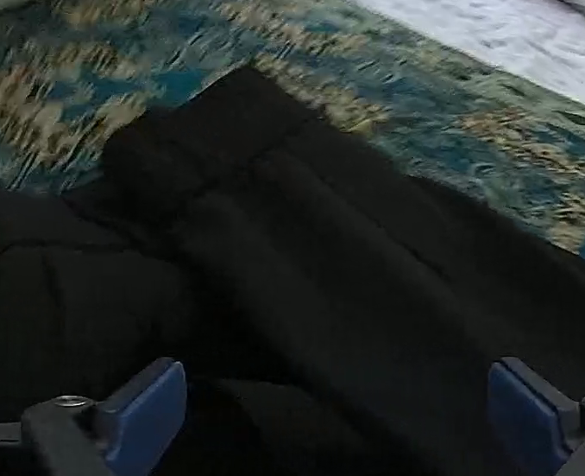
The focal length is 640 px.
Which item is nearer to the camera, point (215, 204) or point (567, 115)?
point (215, 204)

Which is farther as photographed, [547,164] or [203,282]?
[547,164]

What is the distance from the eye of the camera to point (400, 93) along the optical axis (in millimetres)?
436

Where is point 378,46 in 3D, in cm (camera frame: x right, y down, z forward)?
(6.8, -15.5, 50.4)

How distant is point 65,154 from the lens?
290mm

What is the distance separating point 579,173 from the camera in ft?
1.338

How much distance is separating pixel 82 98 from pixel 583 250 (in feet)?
0.943

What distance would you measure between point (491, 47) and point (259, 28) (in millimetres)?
257

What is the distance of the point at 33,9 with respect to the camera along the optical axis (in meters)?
0.402

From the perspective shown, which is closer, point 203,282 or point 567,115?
point 203,282

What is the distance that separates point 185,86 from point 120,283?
20.0cm

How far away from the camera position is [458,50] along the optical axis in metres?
0.550

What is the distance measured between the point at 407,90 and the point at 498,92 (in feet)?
0.310

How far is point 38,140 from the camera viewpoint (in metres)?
0.292

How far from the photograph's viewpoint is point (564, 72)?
0.592 meters

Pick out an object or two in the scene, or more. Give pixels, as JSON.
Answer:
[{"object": "black pants", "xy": [344, 271]}]

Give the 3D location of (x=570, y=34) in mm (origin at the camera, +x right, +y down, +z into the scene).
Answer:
(359, -264, 753)

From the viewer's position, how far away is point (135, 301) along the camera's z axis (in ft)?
0.614
